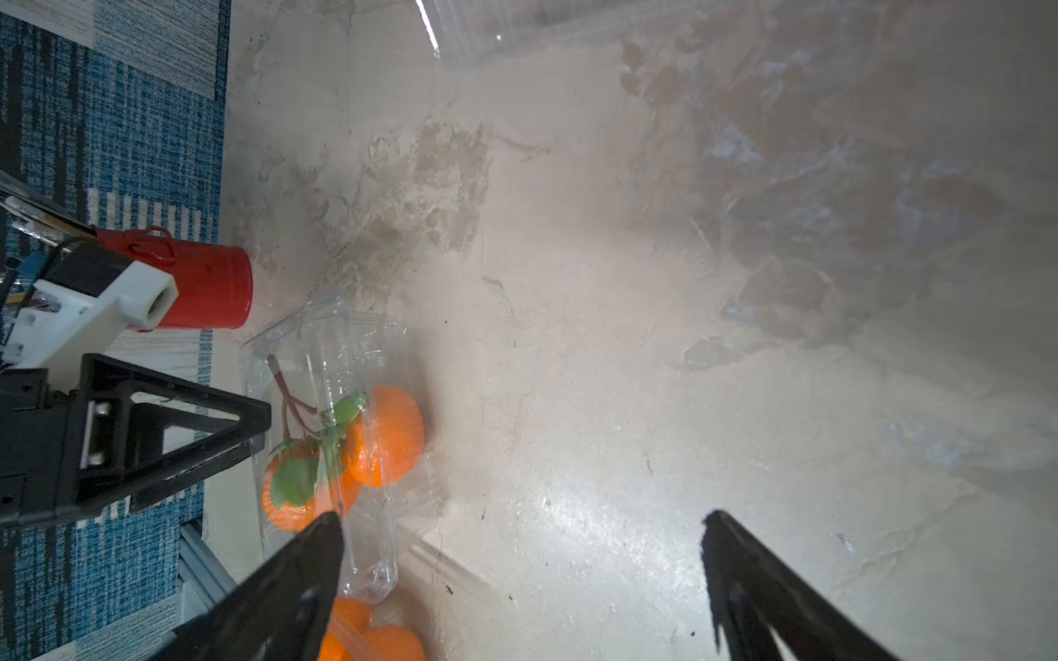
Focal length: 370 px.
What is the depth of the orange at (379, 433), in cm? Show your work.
True span ≈ 5.1 cm
Edge pixels: (356, 418), (417, 460)
Span in pixels = √((417 − 356)² + (460 − 418)²) = 74 px
Distance from the camera = focal length × true span / span in pixels = 370 × 5.1 / 74 = 25.5 cm
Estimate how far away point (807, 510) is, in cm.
15.7
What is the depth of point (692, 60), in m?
0.178
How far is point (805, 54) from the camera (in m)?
0.155
